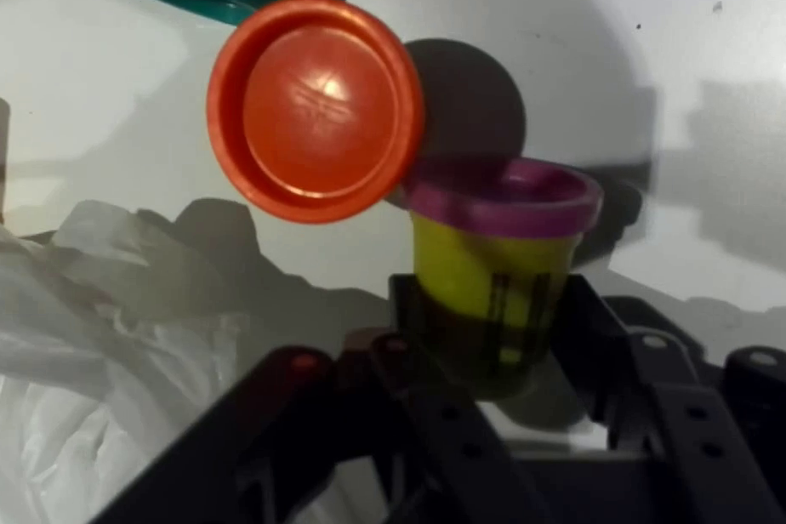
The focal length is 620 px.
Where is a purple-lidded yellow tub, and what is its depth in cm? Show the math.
Position in the image: (495, 259)
Endpoints: (412, 239), (560, 296)
Apparent span = √((560 − 412)² + (296 − 239)²) = 159 px
Real span ≈ 3.9 cm
Depth = focal length × real span / apparent span = 620 × 3.9 / 159 = 15.2 cm
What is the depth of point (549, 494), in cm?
8.8
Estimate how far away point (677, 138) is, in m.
0.174
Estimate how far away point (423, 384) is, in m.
0.105
